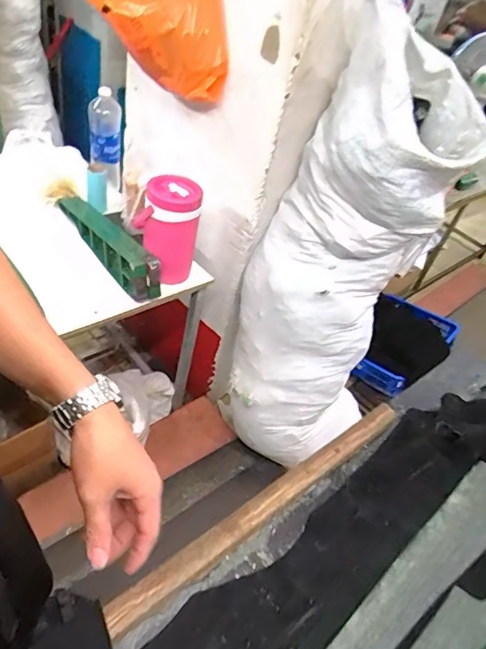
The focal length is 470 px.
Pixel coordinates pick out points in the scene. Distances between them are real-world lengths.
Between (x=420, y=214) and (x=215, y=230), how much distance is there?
0.626 m

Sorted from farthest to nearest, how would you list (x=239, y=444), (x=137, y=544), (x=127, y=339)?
(x=127, y=339) → (x=239, y=444) → (x=137, y=544)

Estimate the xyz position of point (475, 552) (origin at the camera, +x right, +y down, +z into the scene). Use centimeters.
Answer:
(26.0, 25.5, 51.8)

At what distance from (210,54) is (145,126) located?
46.1 cm

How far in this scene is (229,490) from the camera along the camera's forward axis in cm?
163.2

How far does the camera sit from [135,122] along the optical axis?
1.572 m

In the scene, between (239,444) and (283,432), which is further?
(239,444)

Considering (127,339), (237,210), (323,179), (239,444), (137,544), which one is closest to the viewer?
(137,544)

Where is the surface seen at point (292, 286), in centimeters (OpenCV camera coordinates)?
(13.5, -10.2, 127.0)

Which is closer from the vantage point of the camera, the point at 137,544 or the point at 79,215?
the point at 137,544

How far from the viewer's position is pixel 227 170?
1370 millimetres

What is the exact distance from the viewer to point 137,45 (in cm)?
113.7

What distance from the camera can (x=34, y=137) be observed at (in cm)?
133.6

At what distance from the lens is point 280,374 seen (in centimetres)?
136.4

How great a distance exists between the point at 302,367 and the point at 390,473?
752 millimetres

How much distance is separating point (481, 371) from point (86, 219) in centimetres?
104.3

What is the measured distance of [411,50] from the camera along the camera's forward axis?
98.5 cm

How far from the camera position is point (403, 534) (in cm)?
52.4

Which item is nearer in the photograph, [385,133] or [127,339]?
[385,133]

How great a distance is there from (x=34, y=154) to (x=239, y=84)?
637mm

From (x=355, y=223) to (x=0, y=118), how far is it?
2.075 metres

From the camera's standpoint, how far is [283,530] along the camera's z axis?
0.522 metres

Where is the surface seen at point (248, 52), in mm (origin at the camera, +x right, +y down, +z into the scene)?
(14, -675, 1177)
